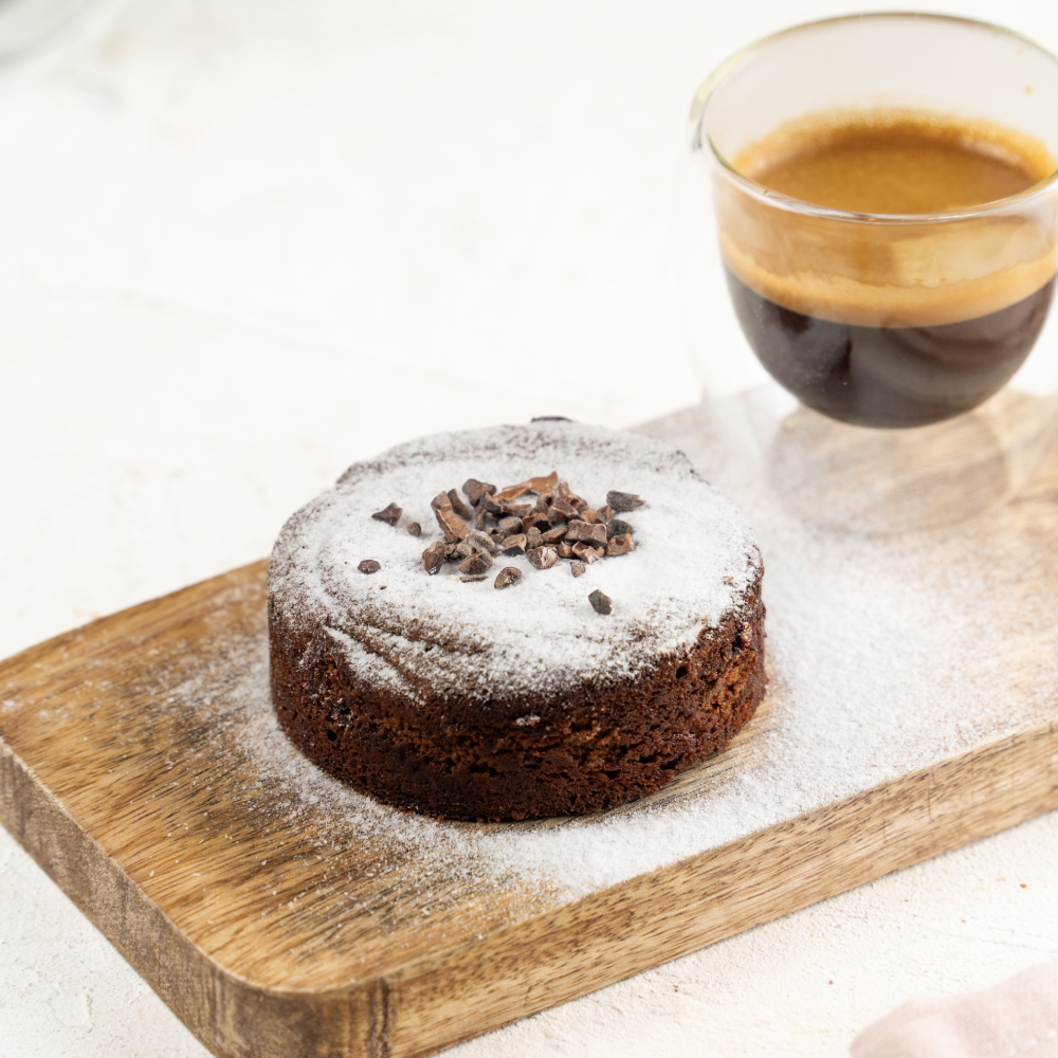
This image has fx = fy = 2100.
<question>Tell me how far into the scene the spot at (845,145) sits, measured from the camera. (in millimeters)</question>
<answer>Approximately 443 mm</answer>
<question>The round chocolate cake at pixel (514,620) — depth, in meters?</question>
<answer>Approximately 0.351 m</answer>
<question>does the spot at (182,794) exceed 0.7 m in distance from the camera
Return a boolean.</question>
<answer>False</answer>
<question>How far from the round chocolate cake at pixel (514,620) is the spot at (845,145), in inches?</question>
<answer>Approximately 5.9 in</answer>
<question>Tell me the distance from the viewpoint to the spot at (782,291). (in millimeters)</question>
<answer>Approximately 413 mm</answer>
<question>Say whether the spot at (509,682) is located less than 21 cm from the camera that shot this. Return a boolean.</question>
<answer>False</answer>
